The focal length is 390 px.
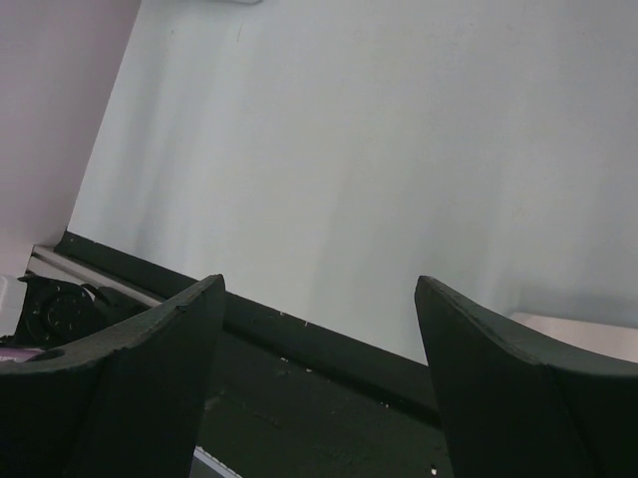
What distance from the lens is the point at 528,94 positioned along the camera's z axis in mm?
316

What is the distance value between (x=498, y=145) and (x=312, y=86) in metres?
0.21

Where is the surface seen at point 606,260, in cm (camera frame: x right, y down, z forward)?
(19.9, 1.3, 27.1)

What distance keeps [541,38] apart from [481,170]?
0.395 feet

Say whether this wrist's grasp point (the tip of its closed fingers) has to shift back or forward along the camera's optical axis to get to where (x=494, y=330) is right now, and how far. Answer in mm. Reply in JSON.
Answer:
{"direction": "back", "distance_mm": 59}

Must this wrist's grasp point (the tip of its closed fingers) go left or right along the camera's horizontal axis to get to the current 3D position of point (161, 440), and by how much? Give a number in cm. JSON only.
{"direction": "left", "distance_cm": 3.8}

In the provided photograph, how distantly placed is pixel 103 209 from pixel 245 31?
32.1 centimetres

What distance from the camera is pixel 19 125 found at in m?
0.56

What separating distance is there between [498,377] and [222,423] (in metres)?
0.37

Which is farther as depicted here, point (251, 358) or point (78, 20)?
point (78, 20)

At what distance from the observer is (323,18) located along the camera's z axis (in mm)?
436

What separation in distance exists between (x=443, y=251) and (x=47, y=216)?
60.1 cm

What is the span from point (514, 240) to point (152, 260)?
416 mm

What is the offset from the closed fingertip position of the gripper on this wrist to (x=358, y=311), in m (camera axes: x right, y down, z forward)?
(0.033, 0.046, 0.203)

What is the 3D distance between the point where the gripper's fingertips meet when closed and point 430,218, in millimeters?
212

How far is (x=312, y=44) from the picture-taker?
1.429 feet

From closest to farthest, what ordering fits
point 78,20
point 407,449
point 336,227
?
point 407,449 < point 336,227 < point 78,20

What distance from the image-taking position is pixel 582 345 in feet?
0.84

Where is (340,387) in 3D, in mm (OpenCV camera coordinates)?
(15, 129, 345)

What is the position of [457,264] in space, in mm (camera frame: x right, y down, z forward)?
(109, 18, 319)

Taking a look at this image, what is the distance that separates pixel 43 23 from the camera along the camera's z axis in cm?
55.7

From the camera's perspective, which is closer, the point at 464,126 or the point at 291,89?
the point at 464,126

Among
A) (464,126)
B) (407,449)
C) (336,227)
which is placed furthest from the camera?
(336,227)

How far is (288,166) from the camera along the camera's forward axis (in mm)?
419

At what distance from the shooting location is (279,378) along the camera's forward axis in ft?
1.23

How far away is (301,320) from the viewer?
0.38m

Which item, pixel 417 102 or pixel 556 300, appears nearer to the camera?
pixel 556 300
